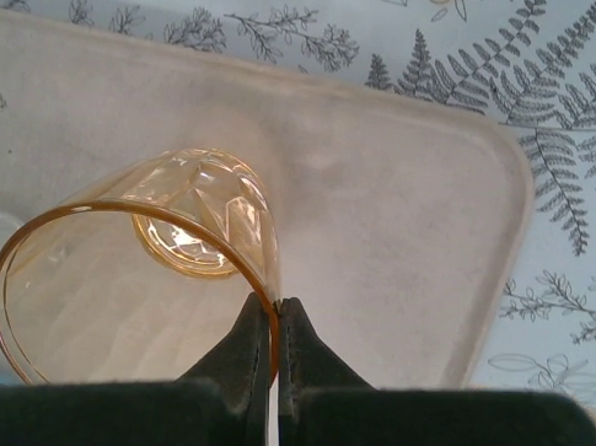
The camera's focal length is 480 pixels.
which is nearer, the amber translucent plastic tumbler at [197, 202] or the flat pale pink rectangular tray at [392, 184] The nearer one is the amber translucent plastic tumbler.
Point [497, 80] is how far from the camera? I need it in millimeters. It's 199 millimeters away.
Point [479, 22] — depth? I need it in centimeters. It's about 19.6 centimeters away.
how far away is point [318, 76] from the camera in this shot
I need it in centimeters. Depth: 21.0 centimeters.
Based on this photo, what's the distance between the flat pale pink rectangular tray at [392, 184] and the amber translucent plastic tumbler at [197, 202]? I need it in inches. Estimated: 3.4 inches.
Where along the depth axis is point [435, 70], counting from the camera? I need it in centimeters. Maybe 20.2 centimeters.
